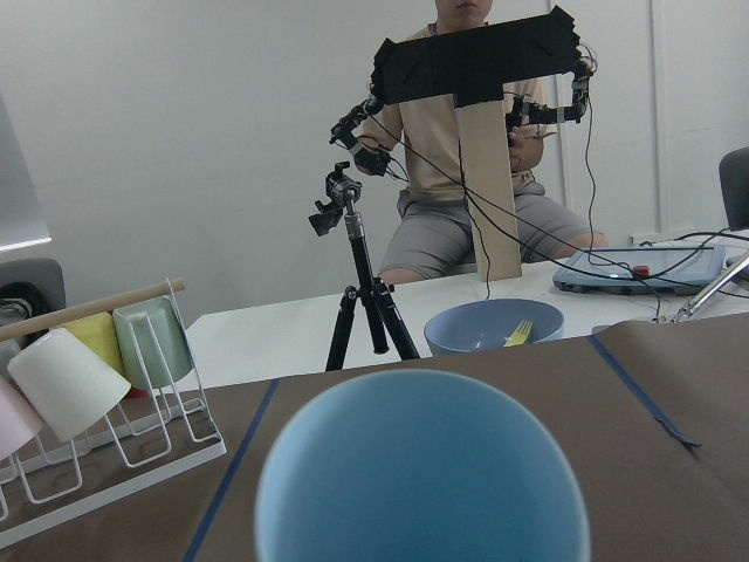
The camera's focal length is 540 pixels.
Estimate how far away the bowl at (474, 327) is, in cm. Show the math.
Actual size ≈ 19.6 cm
Edge pixels: (425, 334), (560, 313)
Size in pixels = √((560 - 425)² + (334 - 313)²) = 137 px
Distance from the camera = focal length · actual size / size in pixels = 540 · 19.6 / 137 = 77.3 cm
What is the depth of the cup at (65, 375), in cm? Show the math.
Actual size ≈ 8.6 cm
Edge pixels: (38, 341), (99, 419)
Size in pixels = √((99 - 38)² + (419 - 341)²) = 99 px
Distance from the camera = focal length · actual size / size in pixels = 540 · 8.6 / 99 = 46.9 cm
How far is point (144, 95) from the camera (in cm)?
240.4
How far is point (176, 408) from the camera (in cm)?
65.1
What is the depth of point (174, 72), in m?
2.375
